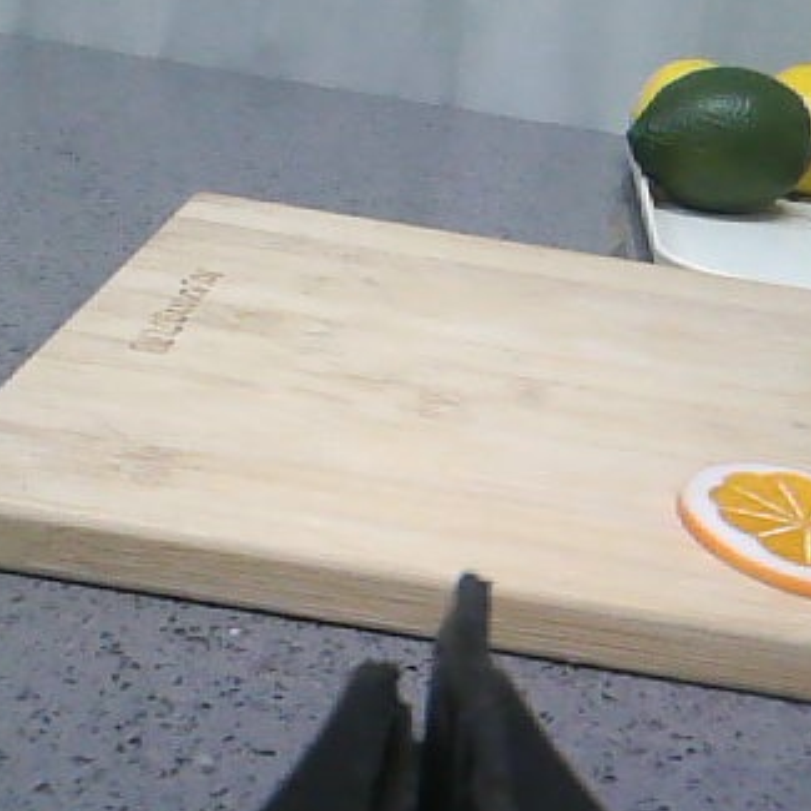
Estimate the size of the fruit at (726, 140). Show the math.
Real span ~ 7.7 cm
Opposite edges: (668, 82), (783, 197)
Span in the image = sqrt((783 - 668)**2 + (197 - 82)**2) = 163 px
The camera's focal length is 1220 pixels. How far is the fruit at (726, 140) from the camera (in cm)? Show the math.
Depth = focal length * real span / span in the image = 1220 * 7.7 / 163 = 57.6 cm
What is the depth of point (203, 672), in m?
0.23
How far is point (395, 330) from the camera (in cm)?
36.4
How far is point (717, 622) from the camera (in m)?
0.25
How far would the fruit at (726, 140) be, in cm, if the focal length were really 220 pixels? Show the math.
Depth = focal length * real span / span in the image = 220 * 7.7 / 163 = 10.4 cm
